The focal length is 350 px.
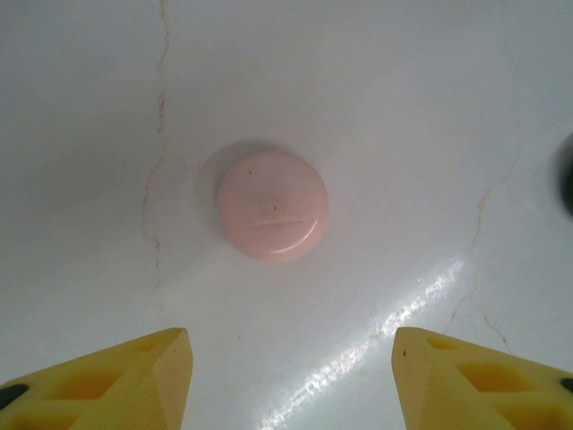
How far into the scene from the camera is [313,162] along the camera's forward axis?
169 mm

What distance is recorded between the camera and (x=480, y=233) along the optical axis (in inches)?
7.23

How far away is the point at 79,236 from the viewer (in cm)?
15.9

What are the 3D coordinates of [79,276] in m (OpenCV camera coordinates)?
(-0.095, 0.028, 0.160)

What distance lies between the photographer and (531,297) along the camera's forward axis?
0.191m

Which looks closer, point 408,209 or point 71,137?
point 71,137

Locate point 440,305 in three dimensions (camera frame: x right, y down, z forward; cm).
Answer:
(8.1, 4.8, 18.4)

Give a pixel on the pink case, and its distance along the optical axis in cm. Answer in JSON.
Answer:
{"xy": [273, 218], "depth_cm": 14.8}

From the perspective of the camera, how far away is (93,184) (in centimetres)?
15.8

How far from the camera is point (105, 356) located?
0.239 ft

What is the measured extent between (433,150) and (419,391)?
5.14 inches

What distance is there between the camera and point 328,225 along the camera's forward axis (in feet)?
0.567

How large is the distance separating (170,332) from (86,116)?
0.384ft

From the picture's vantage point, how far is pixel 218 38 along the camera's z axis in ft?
0.523

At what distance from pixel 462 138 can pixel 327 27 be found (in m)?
0.087

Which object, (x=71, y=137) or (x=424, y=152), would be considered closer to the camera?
(x=71, y=137)

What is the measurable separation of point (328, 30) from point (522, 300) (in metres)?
0.174
